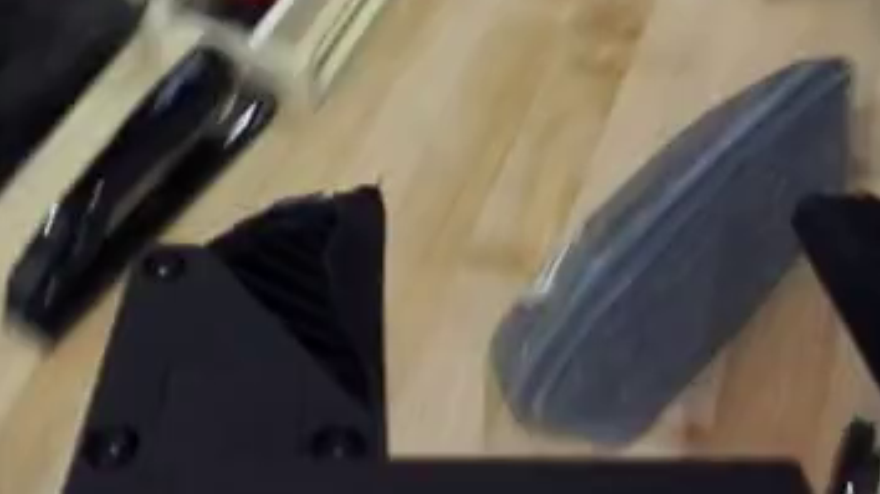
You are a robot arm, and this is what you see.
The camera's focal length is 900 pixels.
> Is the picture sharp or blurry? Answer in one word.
Blurry
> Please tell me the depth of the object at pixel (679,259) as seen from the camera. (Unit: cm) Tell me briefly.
Approximately 37.0 cm.
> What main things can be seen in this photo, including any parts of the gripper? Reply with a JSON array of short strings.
["black gripper parts", "grey-blue elongated object", "glossy black object", "cream-coloured object", "light wooden surface"]
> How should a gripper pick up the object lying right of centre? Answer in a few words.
Grasp across its narrow width, near the middle
